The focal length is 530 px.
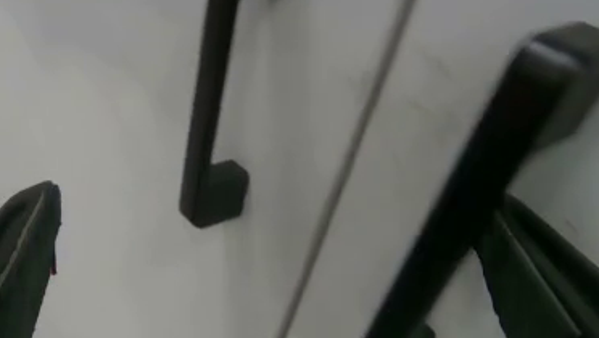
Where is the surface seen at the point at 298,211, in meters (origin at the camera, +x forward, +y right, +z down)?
(0.160, -0.001, 0.013)

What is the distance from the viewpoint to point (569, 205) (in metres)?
0.110

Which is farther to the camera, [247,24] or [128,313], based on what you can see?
[128,313]

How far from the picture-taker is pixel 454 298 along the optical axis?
0.437 ft

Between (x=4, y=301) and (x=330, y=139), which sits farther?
(x=330, y=139)

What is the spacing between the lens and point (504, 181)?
0.334ft

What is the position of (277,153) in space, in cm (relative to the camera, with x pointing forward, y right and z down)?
(16.0, -0.7, -0.4)

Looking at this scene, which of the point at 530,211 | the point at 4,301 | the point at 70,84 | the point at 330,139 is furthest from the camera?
the point at 70,84

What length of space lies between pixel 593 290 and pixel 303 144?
8.0 cm

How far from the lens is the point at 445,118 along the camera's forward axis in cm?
12.2

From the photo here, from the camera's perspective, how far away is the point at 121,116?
0.723 ft

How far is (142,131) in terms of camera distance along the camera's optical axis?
0.211m

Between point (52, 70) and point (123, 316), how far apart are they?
136 mm

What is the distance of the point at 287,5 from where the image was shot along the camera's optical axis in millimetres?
146

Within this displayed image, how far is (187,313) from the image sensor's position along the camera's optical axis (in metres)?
0.221

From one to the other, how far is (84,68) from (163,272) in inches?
3.96

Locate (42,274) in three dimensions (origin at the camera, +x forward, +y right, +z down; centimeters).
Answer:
(10.3, -5.4, 2.2)

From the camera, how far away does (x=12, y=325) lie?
8.6 cm

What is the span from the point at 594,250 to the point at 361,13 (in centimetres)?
7.1

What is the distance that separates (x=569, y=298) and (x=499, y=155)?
2.6 centimetres

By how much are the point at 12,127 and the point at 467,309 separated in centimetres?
30.6

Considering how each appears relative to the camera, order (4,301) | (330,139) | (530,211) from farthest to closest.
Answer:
1. (330,139)
2. (530,211)
3. (4,301)

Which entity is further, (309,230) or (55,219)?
(309,230)
